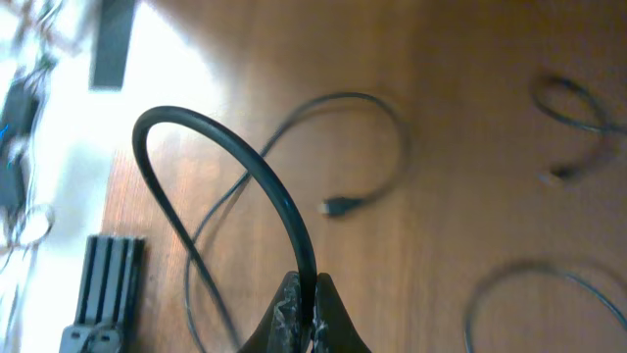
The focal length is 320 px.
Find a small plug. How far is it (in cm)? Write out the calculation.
Position in the image: (336, 206)
Opposite edges: (318, 209), (363, 202)
Size in pixels = √((363 − 318)² + (209 − 202)²) = 46 px
True size ≈ 5.6 cm
Distance from the camera = focal length × true size / size in pixels = 320 × 5.6 / 46 = 39.0 cm
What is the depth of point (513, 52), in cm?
41.8
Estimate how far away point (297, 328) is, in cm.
6.4
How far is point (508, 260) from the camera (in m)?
0.377
